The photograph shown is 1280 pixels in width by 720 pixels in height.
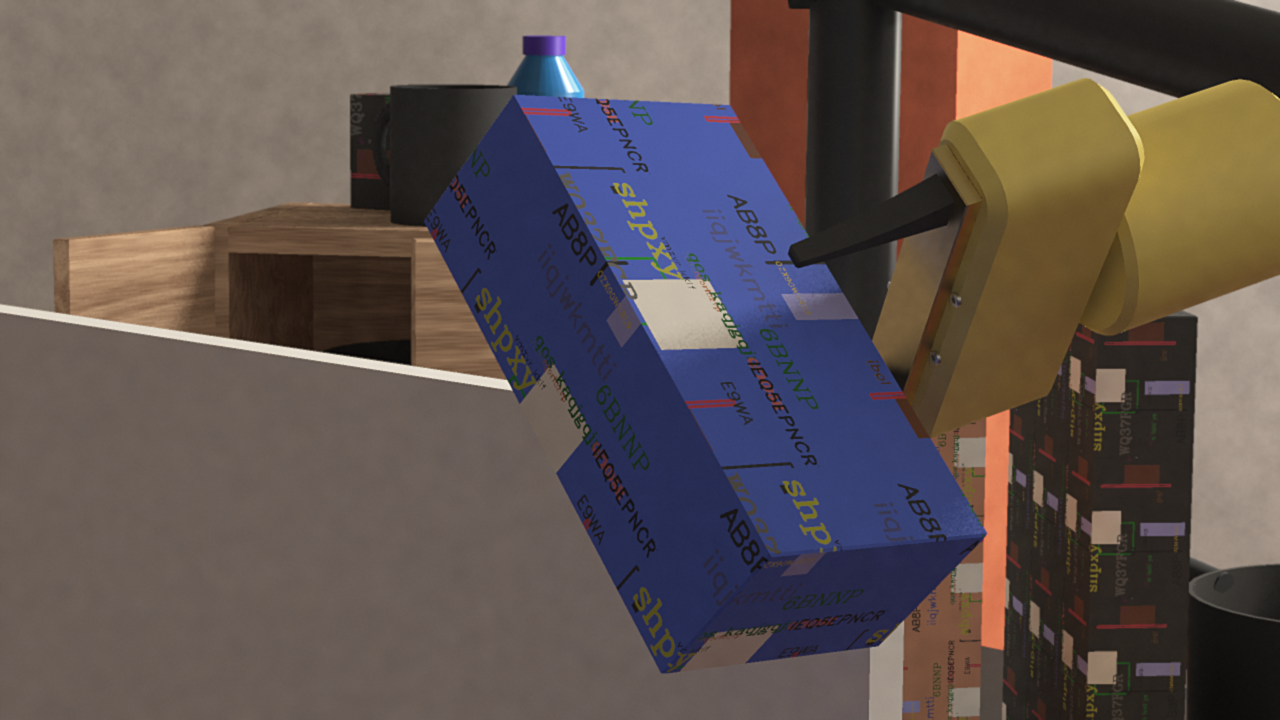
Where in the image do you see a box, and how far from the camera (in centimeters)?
(698, 382), 87.6 centimeters

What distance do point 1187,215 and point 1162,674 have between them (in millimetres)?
771

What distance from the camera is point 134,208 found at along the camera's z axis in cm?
517.7

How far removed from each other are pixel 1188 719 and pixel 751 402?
1.023 m

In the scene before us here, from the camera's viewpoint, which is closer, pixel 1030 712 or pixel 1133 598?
pixel 1133 598

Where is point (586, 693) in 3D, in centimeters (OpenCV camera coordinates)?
(-2.2, 14.0, 123.0)

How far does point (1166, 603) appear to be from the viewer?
167.4cm

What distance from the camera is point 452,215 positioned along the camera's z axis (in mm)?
948

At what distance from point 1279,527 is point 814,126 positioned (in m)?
3.900

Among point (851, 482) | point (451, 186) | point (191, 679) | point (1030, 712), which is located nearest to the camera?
point (851, 482)

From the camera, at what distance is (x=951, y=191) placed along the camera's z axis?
903 mm

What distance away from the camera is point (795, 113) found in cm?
309.0

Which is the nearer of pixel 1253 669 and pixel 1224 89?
pixel 1224 89

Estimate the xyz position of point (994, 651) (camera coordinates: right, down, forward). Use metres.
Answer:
(0.262, 0.216, 2.165)

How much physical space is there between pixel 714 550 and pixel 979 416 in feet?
0.591

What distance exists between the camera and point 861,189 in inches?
50.13

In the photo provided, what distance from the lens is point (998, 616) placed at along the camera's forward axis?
3.072 metres

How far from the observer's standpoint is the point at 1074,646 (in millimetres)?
1704
